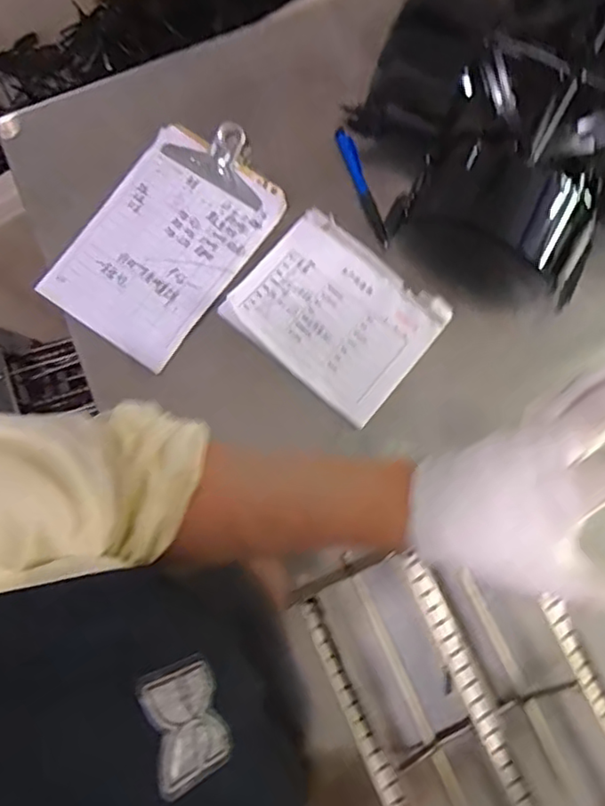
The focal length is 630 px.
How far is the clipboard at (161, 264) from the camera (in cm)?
60.6
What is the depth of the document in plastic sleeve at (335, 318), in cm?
59.9
